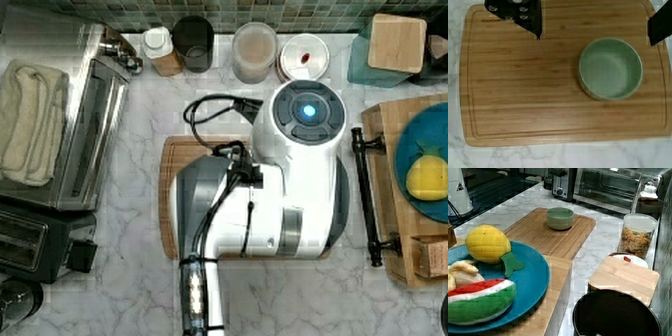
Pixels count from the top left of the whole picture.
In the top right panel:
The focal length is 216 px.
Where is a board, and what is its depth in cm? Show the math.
Pixel: (564, 73)
Endpoints: (460, 76), (670, 65)
Size in the image = √((670 − 460)² + (76 − 65)²) = 210 px
Physical size ≈ 42.7 cm
Distance = focal length × physical size / size in the image = 216 × 42.7 / 210 = 43.9 cm
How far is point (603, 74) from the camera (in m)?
0.43
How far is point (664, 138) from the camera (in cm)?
42.9
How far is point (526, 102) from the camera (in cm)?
41.8
